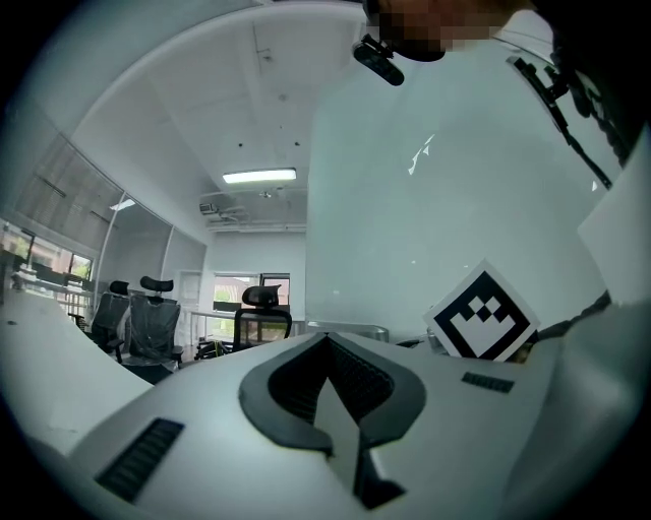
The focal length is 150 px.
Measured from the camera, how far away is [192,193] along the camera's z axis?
2.76 meters

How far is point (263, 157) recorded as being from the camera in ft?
8.60

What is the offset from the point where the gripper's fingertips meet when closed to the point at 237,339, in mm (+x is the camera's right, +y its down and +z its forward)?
(-674, 541, 883)

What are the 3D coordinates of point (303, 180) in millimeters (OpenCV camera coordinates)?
(-509, -1855, 3254)

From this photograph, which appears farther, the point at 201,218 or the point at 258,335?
the point at 201,218

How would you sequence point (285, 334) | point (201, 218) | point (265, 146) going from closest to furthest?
point (285, 334) → point (265, 146) → point (201, 218)

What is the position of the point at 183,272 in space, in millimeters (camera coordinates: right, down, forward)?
(-3223, 261, 2749)

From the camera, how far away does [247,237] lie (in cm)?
391.0

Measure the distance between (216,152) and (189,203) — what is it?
1337 mm

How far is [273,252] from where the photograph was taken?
386.9 centimetres

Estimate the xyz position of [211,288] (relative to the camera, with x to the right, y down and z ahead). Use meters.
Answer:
(-3.160, 0.767, 3.631)

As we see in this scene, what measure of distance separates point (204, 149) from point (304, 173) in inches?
85.07

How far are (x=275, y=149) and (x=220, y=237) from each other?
287.1 cm

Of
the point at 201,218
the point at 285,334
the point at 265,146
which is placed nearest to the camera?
the point at 285,334

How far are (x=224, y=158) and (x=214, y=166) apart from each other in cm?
35.8

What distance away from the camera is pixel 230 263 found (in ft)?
12.36

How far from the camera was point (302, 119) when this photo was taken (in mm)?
1900

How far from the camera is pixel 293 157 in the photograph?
2.66m

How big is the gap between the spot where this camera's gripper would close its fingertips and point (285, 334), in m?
0.94

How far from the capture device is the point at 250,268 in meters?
3.77

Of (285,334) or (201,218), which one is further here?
(201,218)

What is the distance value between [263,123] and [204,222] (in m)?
2.92

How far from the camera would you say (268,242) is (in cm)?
391.5

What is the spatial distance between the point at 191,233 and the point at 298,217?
271.1 cm

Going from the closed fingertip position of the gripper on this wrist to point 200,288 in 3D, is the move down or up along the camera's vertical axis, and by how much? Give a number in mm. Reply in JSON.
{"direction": "down", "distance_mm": 660}
